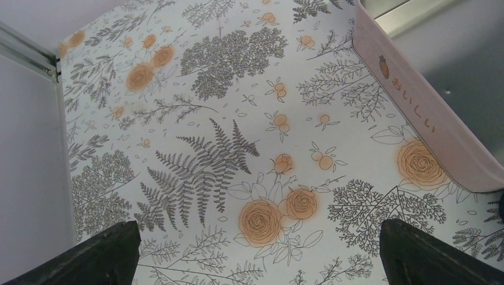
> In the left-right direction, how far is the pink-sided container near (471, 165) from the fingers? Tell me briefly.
Roughly 14.1 cm to the right.
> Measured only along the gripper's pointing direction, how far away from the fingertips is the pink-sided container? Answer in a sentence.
It's 7.5 cm.
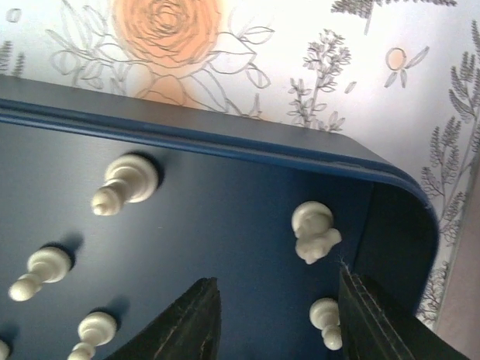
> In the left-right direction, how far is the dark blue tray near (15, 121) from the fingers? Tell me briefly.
Roughly 6.2 cm to the left.
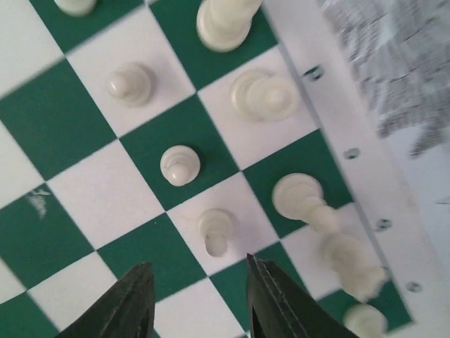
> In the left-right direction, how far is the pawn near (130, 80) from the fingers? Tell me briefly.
Roughly 2.7 cm to the left.
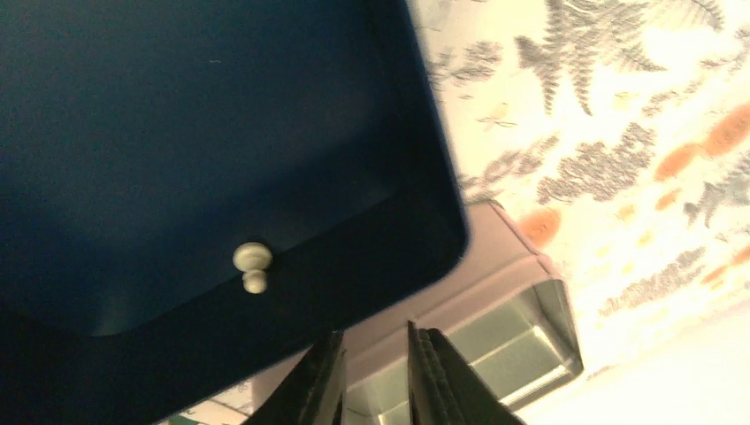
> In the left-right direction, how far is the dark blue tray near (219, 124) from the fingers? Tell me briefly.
Roughly 6.1 cm to the left.
